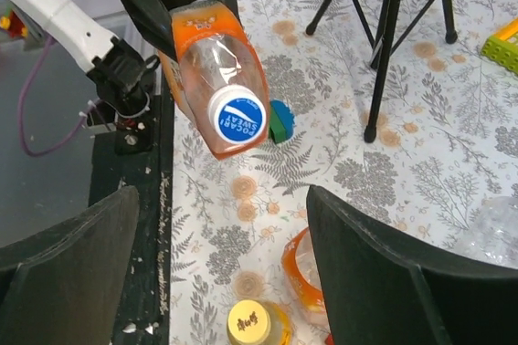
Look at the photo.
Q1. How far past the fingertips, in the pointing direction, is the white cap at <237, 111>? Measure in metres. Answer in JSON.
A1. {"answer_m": 0.058}

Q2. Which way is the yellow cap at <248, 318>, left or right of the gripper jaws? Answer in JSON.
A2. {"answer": "right"}

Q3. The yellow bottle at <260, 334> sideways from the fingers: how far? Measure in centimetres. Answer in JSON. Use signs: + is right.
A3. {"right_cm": 2.6}

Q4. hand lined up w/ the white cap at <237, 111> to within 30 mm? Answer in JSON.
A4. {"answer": true}

